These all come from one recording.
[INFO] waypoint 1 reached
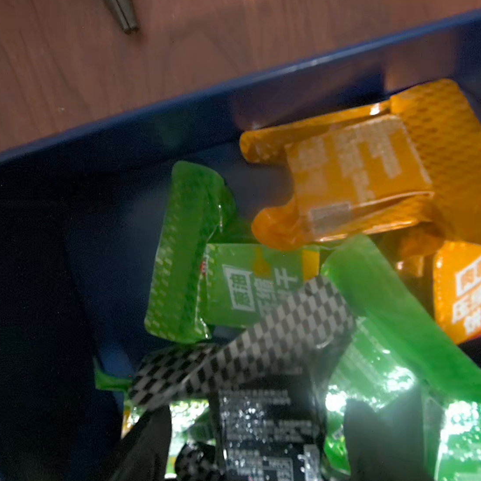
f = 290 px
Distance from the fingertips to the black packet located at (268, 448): 14 millimetres.
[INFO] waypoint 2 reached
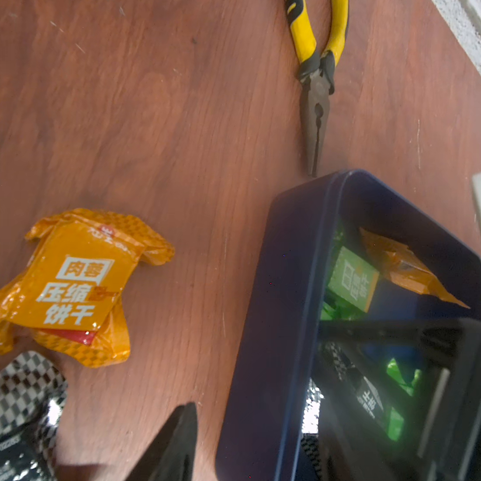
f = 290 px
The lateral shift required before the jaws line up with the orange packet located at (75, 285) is 72 millimetres left.
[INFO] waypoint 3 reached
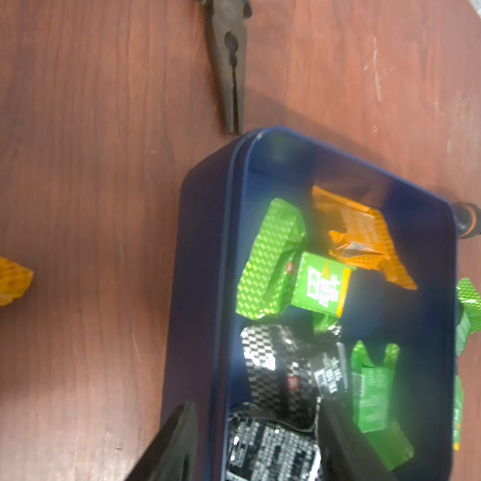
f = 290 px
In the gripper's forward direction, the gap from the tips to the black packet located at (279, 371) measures 57 millimetres.
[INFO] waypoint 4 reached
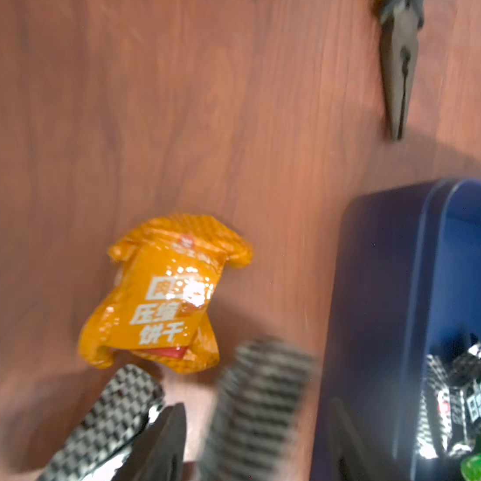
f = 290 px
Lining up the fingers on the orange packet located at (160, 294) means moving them 36 millimetres left and 25 millimetres up.
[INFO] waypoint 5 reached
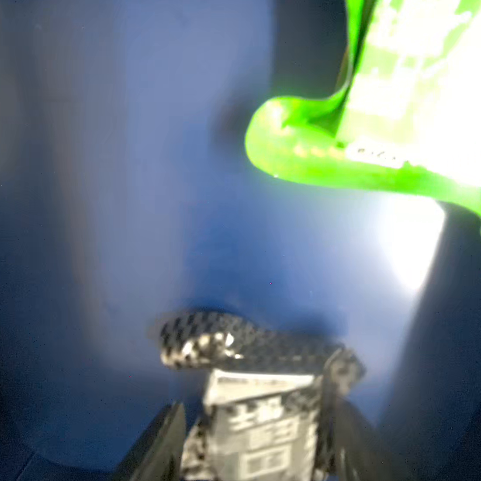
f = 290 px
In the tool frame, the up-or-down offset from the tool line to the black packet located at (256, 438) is 2 millimetres down.
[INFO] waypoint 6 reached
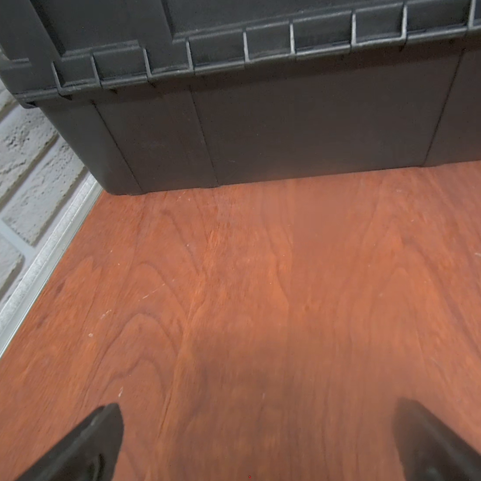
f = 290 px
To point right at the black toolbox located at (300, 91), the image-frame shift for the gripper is up.
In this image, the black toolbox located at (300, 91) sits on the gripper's right.
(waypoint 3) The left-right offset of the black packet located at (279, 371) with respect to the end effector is 10 millimetres right.
